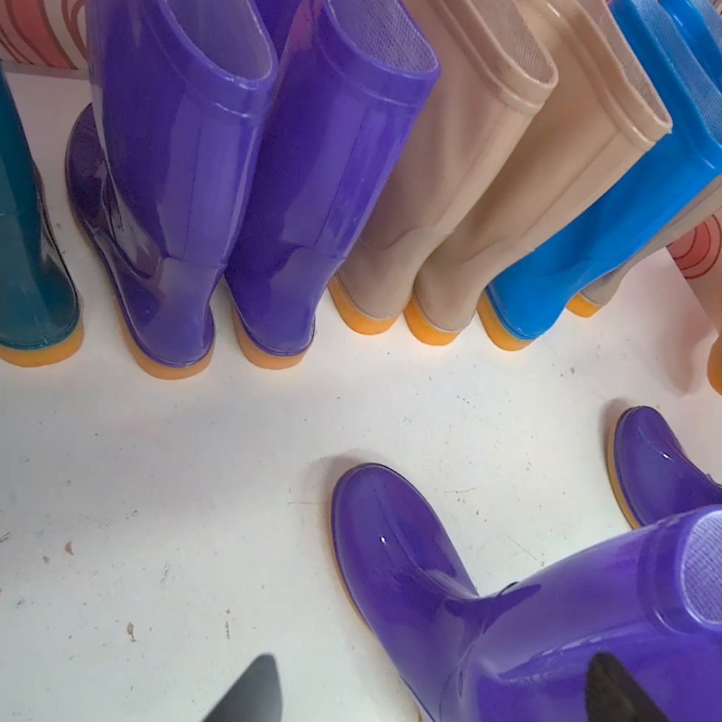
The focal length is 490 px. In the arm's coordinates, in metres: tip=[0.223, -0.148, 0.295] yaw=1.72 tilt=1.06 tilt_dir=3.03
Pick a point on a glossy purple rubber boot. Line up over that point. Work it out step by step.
Glossy purple rubber boot: pixel (678, 597)
Where the gripper would land: (249, 704)
Gap right in the image ~ 0.092 m
Gap up in the image ~ 0.025 m
Image right, in the arm's axes = (cos(yaw), sin(yaw)) = (cos(1.72), sin(1.72)) = (-0.149, 0.989)
Image up, in the arm's axes = (-sin(yaw), cos(yaw)) = (-0.989, -0.149)
Move = gap right * image right + gap up * image up = 0.092 * (-0.149, 0.989) + 0.025 * (-0.989, -0.149) = (-0.038, 0.087) m
New position = tip + move = (0.223, -0.148) + (-0.038, 0.087) = (0.185, -0.061) m
Distance to move = sqrt((-0.038)**2 + 0.087**2) = 0.095 m
Lined up already (within 0.02 m)? 0.095 >= 0.02, so no
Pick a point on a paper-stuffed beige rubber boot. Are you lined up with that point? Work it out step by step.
Paper-stuffed beige rubber boot: pixel (600, 124)
Where the gripper would land: (249, 704)
Gap right in the image ~ 0.127 m
Gap up in the image ~ 0.293 m
Image right, in the arm's axes = (cos(yaw), sin(yaw)) = (cos(1.72), sin(1.72)) = (-0.149, 0.989)
Image up, in the arm's axes = (-sin(yaw), cos(yaw)) = (-0.989, -0.149)
Move = gap right * image right + gap up * image up = 0.127 * (-0.149, 0.989) + 0.293 * (-0.989, -0.149) = (-0.309, 0.082) m
New position = tip + move = (0.223, -0.148) + (-0.309, 0.082) = (-0.086, -0.066) m
Distance to move = sqrt((-0.309)**2 + 0.082**2) = 0.320 m
Lined up (within 0.02 m)? 0.320 >= 0.02, so no
